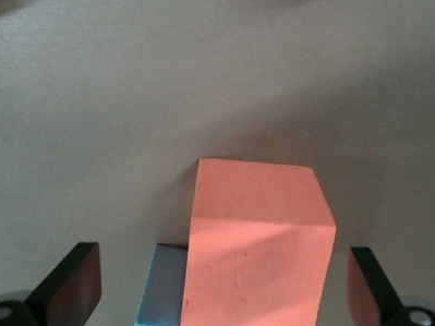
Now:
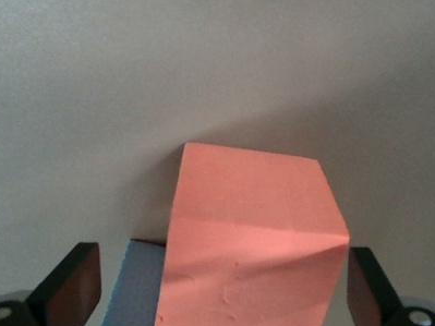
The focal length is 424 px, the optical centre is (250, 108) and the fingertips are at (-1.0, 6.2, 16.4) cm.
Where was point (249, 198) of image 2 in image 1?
[254, 201]
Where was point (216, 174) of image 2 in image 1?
[226, 183]
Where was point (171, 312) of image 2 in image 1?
[195, 297]
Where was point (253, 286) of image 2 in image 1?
[261, 272]
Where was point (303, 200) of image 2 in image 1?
[299, 199]
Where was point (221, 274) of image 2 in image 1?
[234, 263]
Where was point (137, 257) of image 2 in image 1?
[164, 258]
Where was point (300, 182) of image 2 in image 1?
[296, 186]
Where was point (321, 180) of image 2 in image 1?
[314, 183]
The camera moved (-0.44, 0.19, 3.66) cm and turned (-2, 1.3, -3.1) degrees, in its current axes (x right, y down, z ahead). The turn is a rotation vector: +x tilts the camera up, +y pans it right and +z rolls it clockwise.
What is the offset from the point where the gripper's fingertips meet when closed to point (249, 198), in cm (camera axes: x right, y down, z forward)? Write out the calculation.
Match in image 1: (254, 201)
Lens distortion: small
Corrected for the turn = (254, 201) rotated by (2, -1.3, 3.1) degrees = (240, 185)
Disparity in y = 185 - 198 = -13 px
Pixels from centre = 185 - 108 = 77 px
Depth = (focal length * move down - pixels from centre * move ahead) / disparity = (424 * 0.19 - 77 * 3.66) / (-13) = (80.56 - 281.82) / (-13) = -201.26 / (-13) = 15.5 cm
Right of the camera = (x - centre x) * depth / focal length = (249 - 250) * 15.5 / 424 = 0.0 cm
Down from the camera = (y - centre y) * depth / focal length = (198 - 108) * 15.5 / 424 = 3.3 cm
From the fingertips = (right, down, depth) - fingertips = (0.0, 3.3, 15.5) - (-1.0, 6.2, 16.4) = (1.0, -2.9, -0.9) cm
If I closed now, would that point be between the fingertips? no
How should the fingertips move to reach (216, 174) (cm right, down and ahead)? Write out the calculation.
Match in image 1: (226, 183)
Lens distortion: small
Corrected for the turn = (226, 183) rotated by (2, -1.3, 3.1) degrees = (213, 166)
Disparity in y = 166 - 174 = -8 px, too small to triangulate
Depth ≈ 16.8 cm
Right of the camera = (x - centre x) * depth / focal length = (216 - 250) * 16.8 / 424 = -1.3 cm
Down from the camera = (y - centre y) * depth / focal length = (174 - 108) * 16.8 / 424 = 2.6 cm
From the fingertips = (right, down, depth) - fingertips = (-1.3, 2.6, 16.8) - (-1.0, 6.2, 16.4) = (-0.3, -3.6, 0.4) cm
If I closed now, would that point be between the fingertips? no
